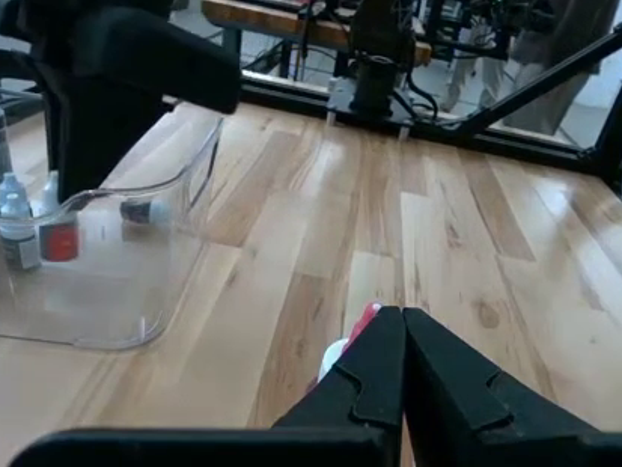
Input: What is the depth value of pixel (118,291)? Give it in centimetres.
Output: Close to 29.1 cm.
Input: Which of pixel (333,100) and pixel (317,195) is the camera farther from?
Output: Pixel (333,100), I'd say.
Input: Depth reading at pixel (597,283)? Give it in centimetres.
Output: I'd estimate 43.1 cm.
